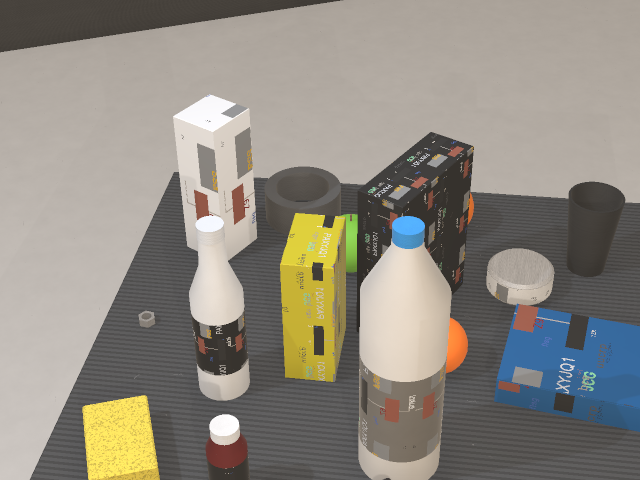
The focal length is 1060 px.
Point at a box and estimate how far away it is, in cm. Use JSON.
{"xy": [314, 296], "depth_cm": 118.3}
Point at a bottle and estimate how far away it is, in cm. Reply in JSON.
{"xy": [227, 450], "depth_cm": 106.8}
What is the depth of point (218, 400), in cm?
123.6
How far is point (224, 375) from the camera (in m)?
1.212
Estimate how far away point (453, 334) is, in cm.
123.1
